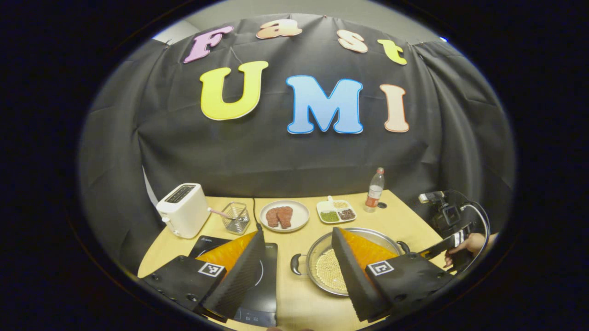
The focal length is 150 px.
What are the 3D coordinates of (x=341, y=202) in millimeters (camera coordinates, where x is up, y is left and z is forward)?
(-189, -230, 672)

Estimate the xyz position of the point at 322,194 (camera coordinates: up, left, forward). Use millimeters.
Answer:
(-161, -152, 781)

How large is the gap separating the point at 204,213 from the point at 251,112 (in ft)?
1.808

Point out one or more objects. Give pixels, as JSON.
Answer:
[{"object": "induction cooktop", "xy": [262, 294]}]

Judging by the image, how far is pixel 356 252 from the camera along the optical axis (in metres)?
0.093

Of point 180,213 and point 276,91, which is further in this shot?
point 276,91

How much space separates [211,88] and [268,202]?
0.716 metres

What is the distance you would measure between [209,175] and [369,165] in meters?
0.865

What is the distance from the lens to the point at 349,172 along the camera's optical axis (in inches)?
28.89

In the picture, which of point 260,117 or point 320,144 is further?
point 320,144

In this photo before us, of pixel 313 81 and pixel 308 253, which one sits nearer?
pixel 308 253

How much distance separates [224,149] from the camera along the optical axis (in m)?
0.639

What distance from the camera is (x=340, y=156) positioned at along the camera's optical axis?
694 millimetres

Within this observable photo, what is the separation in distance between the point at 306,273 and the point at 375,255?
376 mm

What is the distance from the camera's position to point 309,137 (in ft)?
2.128

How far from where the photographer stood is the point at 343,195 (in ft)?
2.485

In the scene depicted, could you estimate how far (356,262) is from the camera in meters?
0.078

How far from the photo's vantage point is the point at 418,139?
2.198ft
